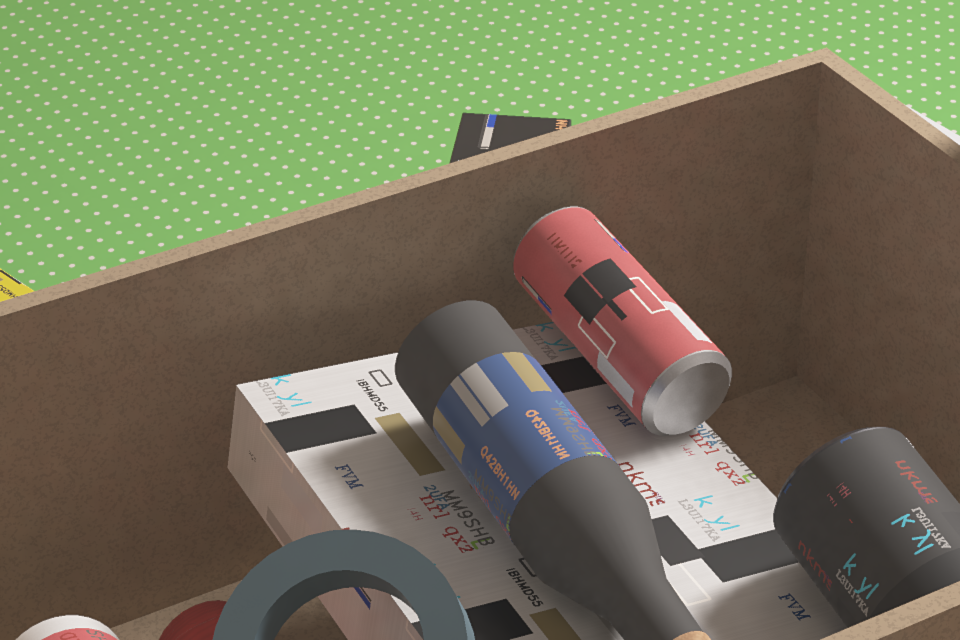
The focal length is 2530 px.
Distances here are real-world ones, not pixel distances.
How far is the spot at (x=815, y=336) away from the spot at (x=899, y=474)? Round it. 0.4 meters
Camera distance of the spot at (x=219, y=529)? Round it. 1.3 meters
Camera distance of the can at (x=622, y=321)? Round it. 1.3 meters
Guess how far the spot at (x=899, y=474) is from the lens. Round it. 1.1 meters
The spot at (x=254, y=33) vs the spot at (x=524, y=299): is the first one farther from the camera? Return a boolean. true
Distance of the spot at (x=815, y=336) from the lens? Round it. 1.5 meters
